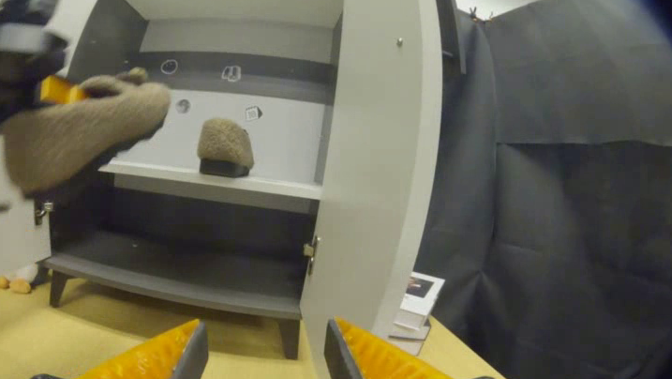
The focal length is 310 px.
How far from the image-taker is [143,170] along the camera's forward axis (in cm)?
35.7

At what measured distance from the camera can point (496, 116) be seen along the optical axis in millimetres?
1066

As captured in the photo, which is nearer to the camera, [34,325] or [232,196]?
[34,325]

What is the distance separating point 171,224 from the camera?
0.607 metres

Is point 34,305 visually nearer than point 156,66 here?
Yes

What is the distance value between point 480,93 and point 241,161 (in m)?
1.065

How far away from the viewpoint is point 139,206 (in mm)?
590

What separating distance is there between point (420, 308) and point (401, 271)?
427mm

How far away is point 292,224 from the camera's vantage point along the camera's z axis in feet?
2.150

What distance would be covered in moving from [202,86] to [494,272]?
1.232 meters

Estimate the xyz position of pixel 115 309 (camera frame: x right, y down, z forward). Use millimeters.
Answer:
(-409, 261, 413)

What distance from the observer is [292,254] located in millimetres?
655

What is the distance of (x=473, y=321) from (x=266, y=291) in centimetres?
107.4

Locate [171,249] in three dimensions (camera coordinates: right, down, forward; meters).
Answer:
(-0.331, 0.137, 0.530)

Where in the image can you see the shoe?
[78, 127]

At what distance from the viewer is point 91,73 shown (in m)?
0.406

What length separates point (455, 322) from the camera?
112.1cm

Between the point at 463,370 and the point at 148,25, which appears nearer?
the point at 463,370
